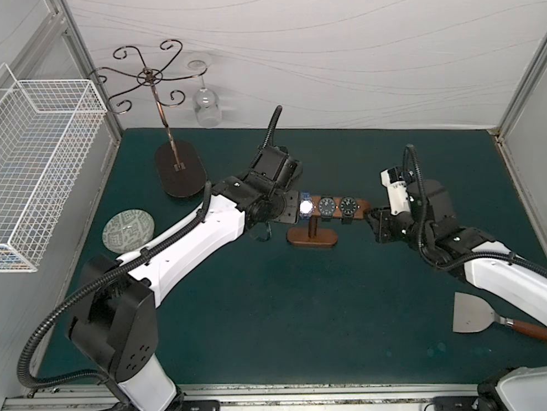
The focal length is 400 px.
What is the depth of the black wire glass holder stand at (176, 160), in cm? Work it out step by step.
Physical span ≈ 12.7 cm
Edge pixels: (154, 160), (199, 160)
Span in the image = 199 - 154 = 45 px
Distance from the camera = focal length · physical span / span in the image = 400 · 12.7 / 45 = 112.9 cm
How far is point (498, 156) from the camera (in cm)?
119.8
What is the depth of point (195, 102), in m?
0.99
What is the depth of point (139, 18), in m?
0.99
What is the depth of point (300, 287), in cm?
93.3
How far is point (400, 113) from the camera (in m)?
1.21
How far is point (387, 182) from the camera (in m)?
0.80
